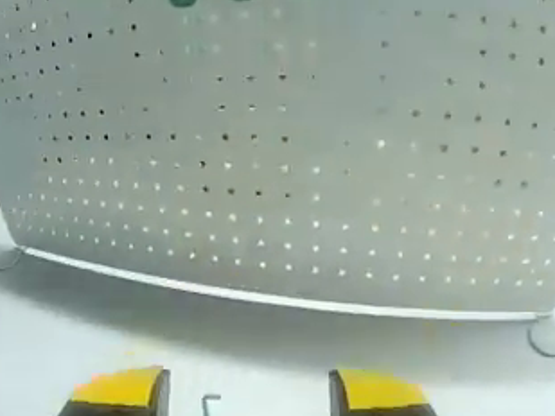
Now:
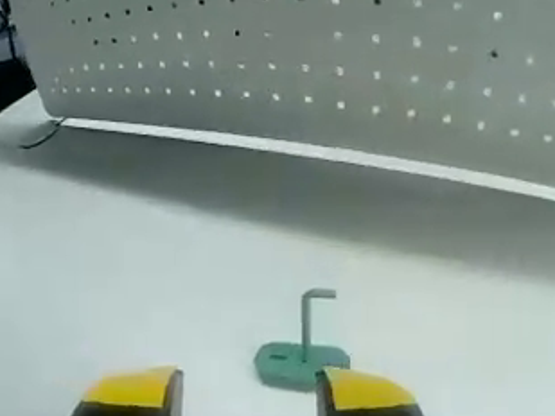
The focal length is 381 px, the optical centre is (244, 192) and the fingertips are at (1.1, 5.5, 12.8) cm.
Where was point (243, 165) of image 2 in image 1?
[178, 298]
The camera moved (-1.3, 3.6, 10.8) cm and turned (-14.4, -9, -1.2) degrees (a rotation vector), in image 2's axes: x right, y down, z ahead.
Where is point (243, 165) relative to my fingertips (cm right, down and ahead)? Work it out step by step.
Same point in image 1: (178, 298)
Lens distortion: too large to triangulate
Estimated depth ≈ 30.6 cm
Right of the camera = (x - centre x) * depth / focal length = (243 - 244) * 30.6 / 381 = -0.1 cm
Down from the camera = (y - centre y) * depth / focal length = (165 - 192) * 30.6 / 381 = -2.2 cm
From the fingertips = (right, down, depth) - fingertips = (-0.1, -2.2, 30.6) - (1.1, 5.5, 12.8) = (-1.2, -7.7, 17.8) cm
Would the fingertips close on that exact spot? no
